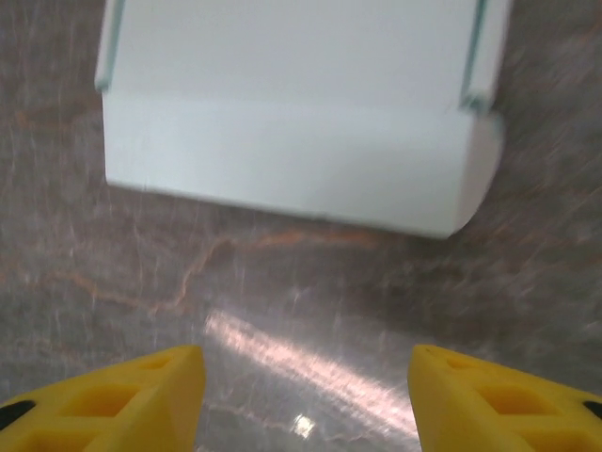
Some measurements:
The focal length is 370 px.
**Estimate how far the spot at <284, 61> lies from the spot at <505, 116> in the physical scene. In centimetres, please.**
Estimated: 8.7 cm.

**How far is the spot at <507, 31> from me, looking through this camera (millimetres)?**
It's about 142 mm away.

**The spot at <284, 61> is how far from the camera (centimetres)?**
It's about 12.9 cm away.

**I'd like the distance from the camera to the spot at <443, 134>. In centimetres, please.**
The spot at <443, 134> sits about 11.1 cm away.

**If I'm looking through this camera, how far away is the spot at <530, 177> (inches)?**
5.4 in, roughly.

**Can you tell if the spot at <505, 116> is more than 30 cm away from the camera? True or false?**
false

